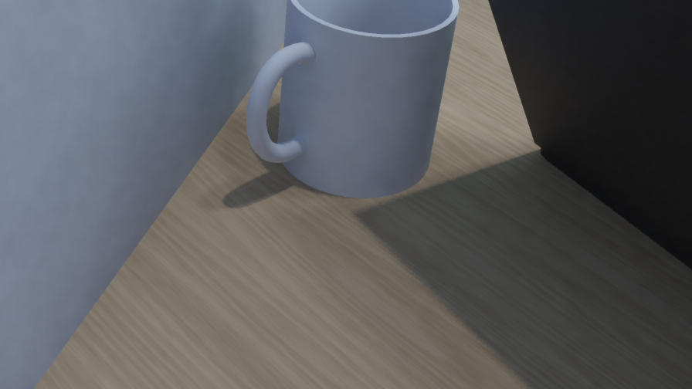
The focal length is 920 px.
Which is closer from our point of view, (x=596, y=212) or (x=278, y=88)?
(x=596, y=212)

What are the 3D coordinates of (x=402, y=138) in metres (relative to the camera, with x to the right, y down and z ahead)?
(0.029, -0.029, 0.467)

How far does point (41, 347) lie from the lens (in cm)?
36.3

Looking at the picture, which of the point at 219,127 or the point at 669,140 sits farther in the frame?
the point at 219,127

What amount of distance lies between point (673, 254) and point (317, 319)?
0.627 ft

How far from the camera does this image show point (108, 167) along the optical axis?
38.4cm

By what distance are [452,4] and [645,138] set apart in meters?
0.121

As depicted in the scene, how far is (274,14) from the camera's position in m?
0.570

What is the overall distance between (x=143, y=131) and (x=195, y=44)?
0.202 ft

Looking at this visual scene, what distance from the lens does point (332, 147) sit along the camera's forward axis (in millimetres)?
466

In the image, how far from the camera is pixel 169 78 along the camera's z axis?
426 mm

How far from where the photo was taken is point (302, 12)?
0.437 metres

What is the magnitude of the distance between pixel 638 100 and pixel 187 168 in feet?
0.753

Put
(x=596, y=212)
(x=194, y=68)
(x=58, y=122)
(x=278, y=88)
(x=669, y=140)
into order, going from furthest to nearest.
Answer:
(x=278, y=88)
(x=596, y=212)
(x=194, y=68)
(x=669, y=140)
(x=58, y=122)

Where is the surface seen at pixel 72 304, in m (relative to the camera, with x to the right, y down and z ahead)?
(-0.114, 0.046, 0.383)

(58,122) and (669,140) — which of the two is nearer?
(58,122)

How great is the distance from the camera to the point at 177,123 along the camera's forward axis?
0.450 metres

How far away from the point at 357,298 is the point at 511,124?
186mm

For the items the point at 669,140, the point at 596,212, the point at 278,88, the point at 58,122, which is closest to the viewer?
the point at 58,122

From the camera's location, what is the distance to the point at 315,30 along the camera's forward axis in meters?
0.435

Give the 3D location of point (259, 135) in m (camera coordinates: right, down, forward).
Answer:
(-0.042, -0.028, 0.442)

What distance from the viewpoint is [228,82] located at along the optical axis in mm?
514

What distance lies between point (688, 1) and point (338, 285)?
204 millimetres
